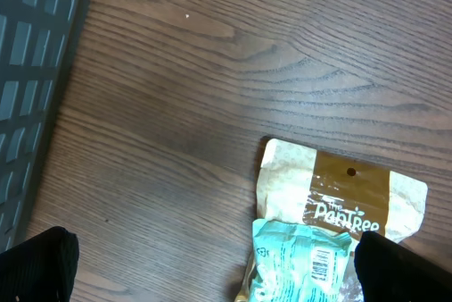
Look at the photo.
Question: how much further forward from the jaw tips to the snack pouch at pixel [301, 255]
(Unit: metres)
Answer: 0.101 metres.

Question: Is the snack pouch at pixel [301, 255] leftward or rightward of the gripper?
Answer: Right.

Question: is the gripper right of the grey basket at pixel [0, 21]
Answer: Yes.

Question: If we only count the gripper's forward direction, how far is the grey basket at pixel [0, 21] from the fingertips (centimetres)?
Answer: 8.9 centimetres.

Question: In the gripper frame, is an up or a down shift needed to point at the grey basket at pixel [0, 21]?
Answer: Up.

